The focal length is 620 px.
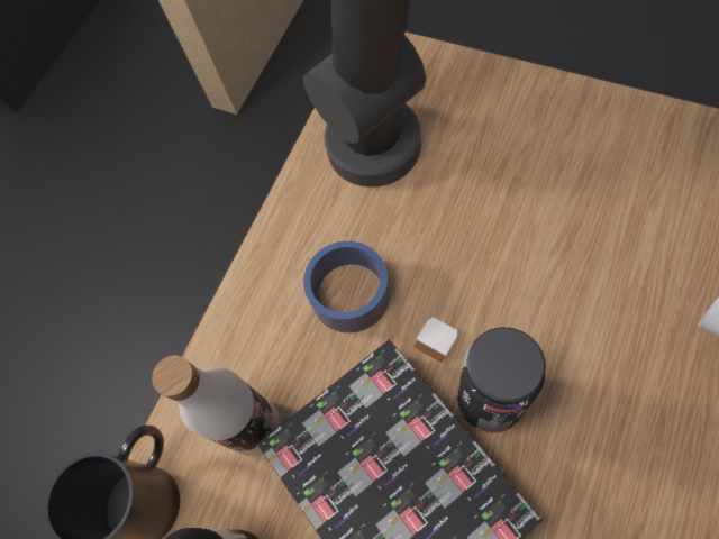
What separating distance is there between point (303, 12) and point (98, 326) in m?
1.19

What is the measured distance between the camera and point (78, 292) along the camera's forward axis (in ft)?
5.66

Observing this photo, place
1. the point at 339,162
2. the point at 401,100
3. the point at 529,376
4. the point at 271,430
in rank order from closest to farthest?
the point at 529,376 → the point at 271,430 → the point at 401,100 → the point at 339,162

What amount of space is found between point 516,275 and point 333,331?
216 millimetres

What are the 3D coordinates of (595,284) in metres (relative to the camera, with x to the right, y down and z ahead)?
(0.261, 0.017, 0.688)

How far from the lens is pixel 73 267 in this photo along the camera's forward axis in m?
1.76

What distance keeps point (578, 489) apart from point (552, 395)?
0.09 m

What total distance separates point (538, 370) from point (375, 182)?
0.33 metres

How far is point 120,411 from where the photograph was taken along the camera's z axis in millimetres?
1577

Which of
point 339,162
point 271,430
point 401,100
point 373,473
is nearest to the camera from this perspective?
point 373,473

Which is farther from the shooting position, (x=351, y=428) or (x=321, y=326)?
(x=321, y=326)

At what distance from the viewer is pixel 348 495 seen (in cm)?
57.2

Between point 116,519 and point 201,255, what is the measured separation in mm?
1146

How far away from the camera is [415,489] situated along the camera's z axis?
0.57 meters

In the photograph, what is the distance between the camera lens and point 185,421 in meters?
0.52

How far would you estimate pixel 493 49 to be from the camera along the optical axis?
6.253 feet

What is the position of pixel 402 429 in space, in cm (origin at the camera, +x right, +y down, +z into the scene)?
(4.1, 15.2, 59.0)

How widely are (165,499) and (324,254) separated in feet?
0.96

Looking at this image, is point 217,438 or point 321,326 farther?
point 321,326

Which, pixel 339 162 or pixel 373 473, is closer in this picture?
pixel 373 473

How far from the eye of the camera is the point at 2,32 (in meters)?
1.86

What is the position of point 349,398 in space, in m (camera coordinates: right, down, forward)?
(-0.009, 0.125, 0.607)

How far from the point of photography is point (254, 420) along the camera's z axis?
566 millimetres
